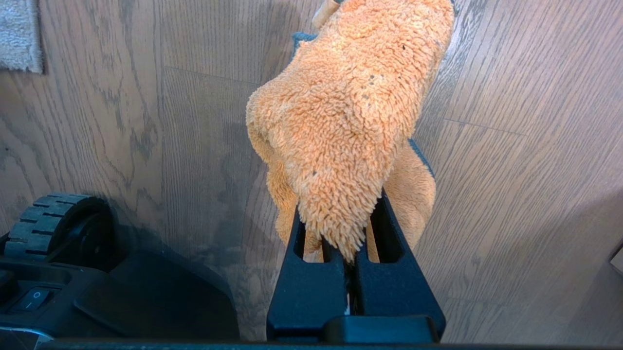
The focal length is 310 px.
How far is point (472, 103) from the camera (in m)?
0.430
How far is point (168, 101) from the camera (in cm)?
43.1
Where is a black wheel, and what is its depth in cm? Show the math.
Pixel: (59, 210)
Edges: (38, 199), (63, 243)
Size in pixels = sqrt((63 - 38)**2 + (243 - 199)**2) = 51 px
Actual size ~ 6.7 cm
Depth = focal length * actual size / size in pixels = 310 * 6.7 / 51 = 40.7 cm
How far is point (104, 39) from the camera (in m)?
0.398
